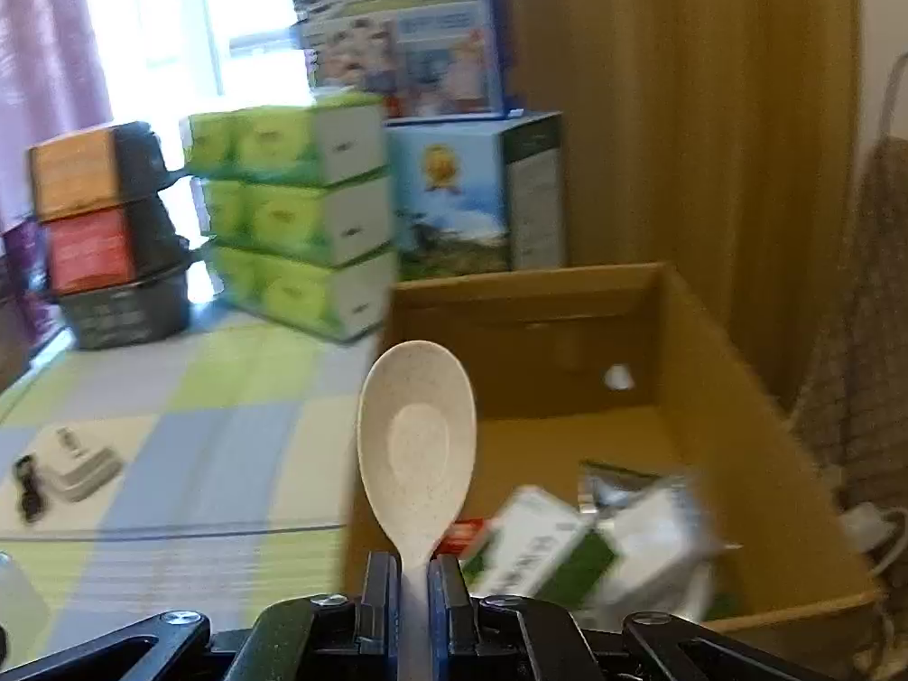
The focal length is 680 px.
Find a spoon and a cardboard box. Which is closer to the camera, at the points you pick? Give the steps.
Spoon: pixel (419, 408), depth ~ 18.1 cm
Cardboard box: pixel (479, 189), depth ~ 64.6 cm
Depths: 18.1 < 64.6
Closer to the camera: spoon
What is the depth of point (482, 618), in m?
0.100
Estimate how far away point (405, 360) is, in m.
0.184
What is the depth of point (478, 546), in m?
0.326
